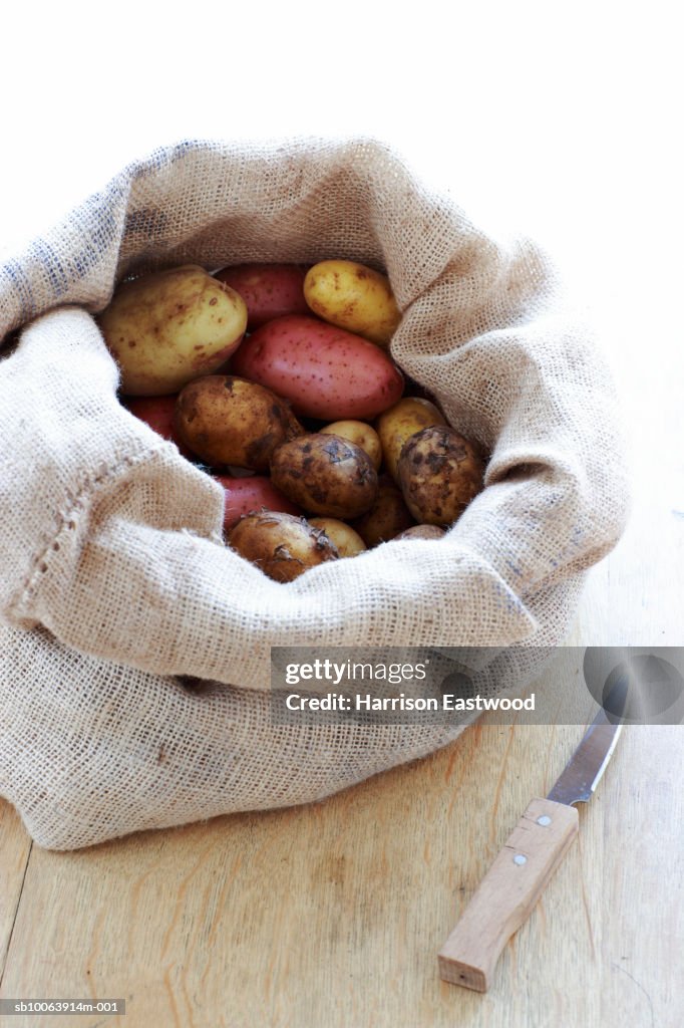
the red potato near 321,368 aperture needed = 0.051 metres
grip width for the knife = 0.026 metres
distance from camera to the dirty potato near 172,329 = 0.967 metres
